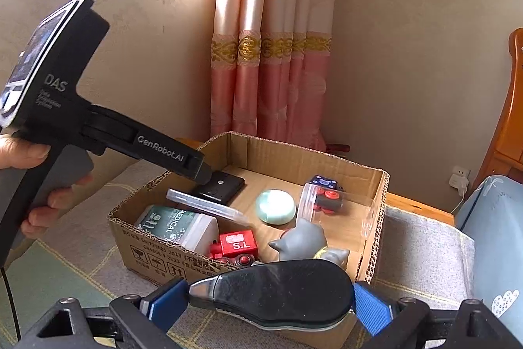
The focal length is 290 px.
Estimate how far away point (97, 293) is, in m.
0.28
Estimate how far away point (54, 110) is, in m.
0.12
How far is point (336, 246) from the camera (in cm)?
34.8
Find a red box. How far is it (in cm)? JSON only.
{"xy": [240, 242], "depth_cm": 29.7}
